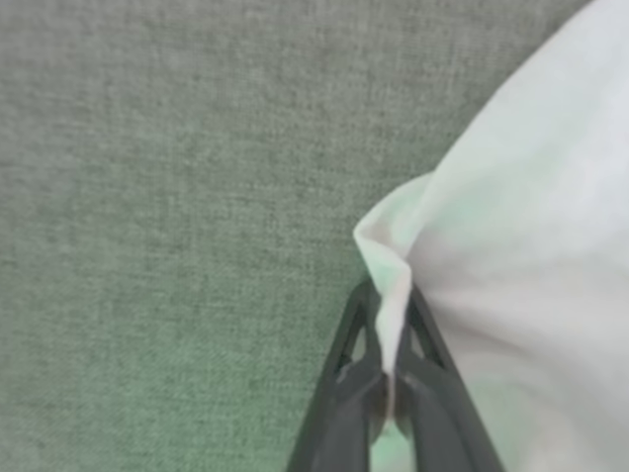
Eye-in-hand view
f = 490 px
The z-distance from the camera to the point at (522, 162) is 8 centimetres.
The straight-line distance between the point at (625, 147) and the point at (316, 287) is 6 centimetres.
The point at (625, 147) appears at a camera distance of 8 centimetres.
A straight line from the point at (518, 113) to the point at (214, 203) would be 6 centimetres long.
